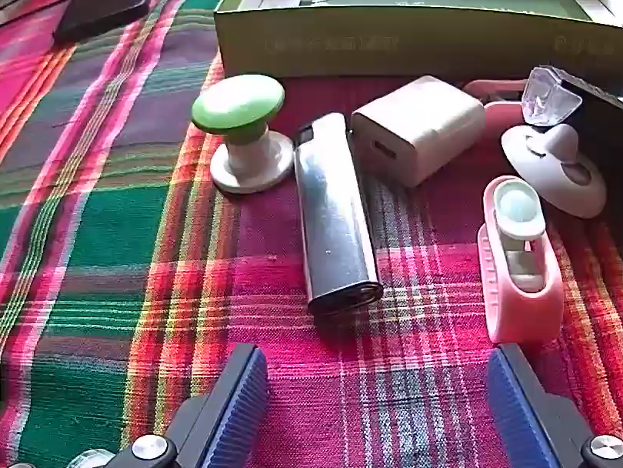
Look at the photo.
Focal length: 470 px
Not the length, the width: how wide is the silver lighter? Roughly is fine.
=> Approximately 20mm
Guess how far the silver lighter is from the lens. Roughly is fine.
=> Approximately 135mm
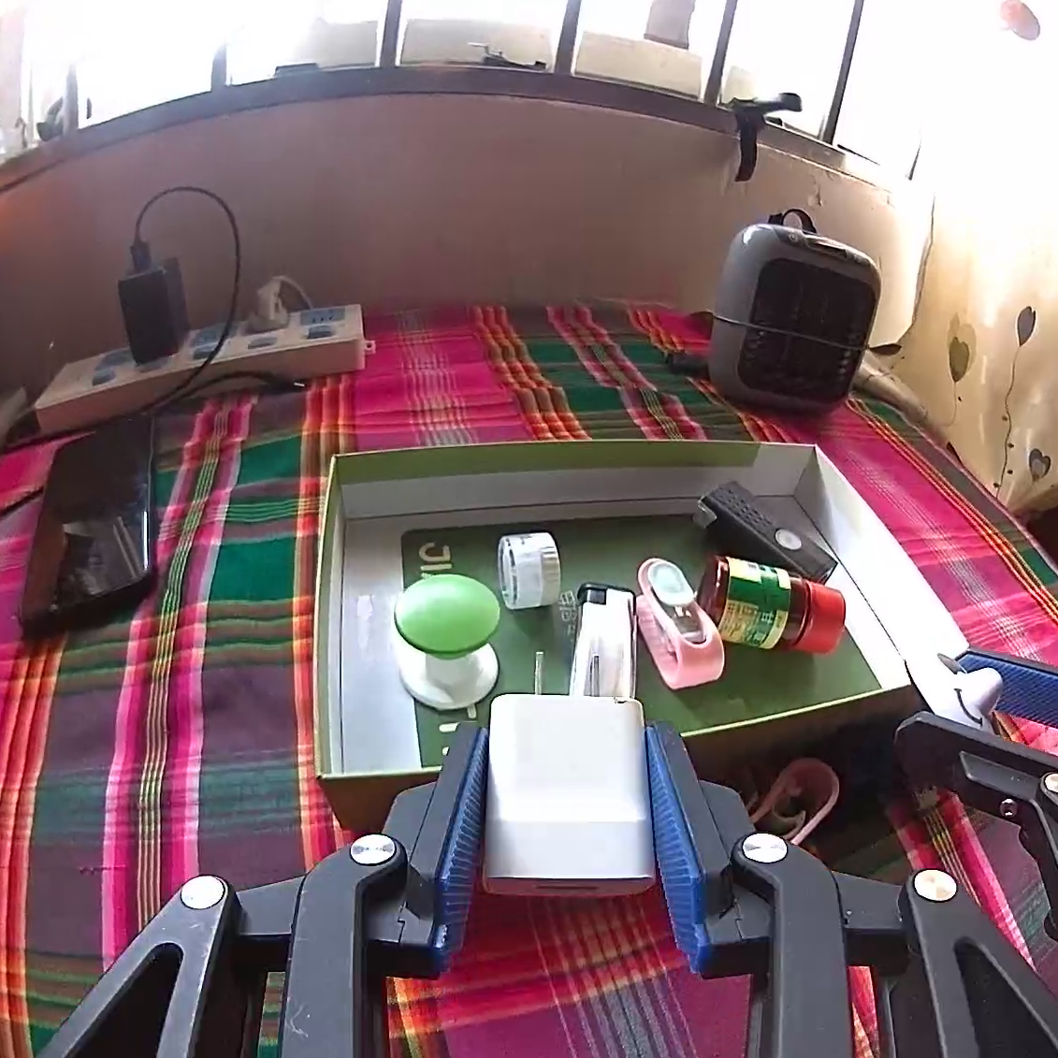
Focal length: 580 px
Not the length, the width: how wide is the green knob? Roughly is fine.
=> Approximately 32mm
Guess how far the plaid cloth is from the lens. Roughly is fine.
=> Approximately 121mm
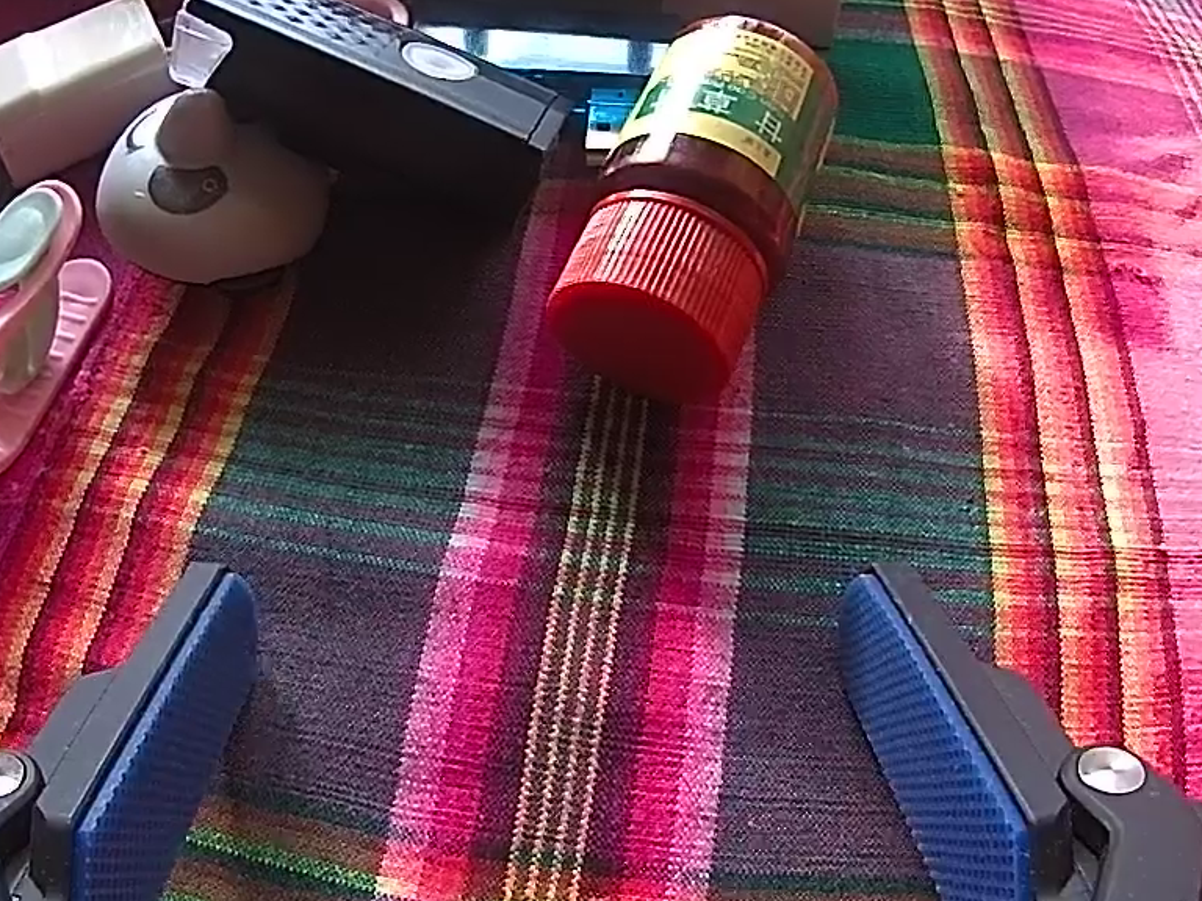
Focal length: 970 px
Not the length, the width: how wide is the red-capped jar? Roughly is fine.
=> Approximately 28mm
Guess how far the red-capped jar is from the lens. Roughly is fine.
=> Approximately 130mm
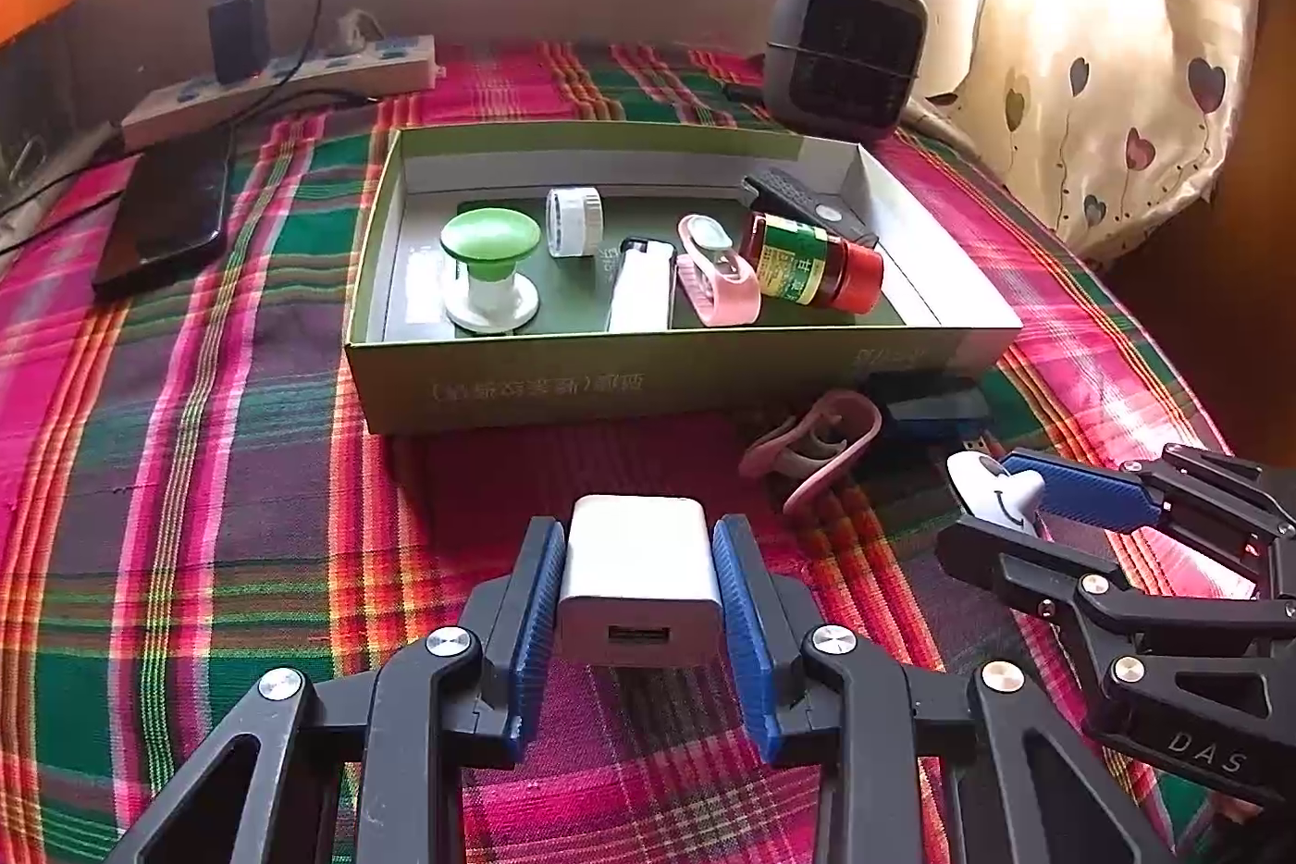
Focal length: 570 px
Not the length, the width: how wide is the white charger at (642, 602)? Roughly is fine.
=> Approximately 29mm
Guess how far the white charger at (642, 602) is from the lens. Roughly is fine.
=> Approximately 99mm
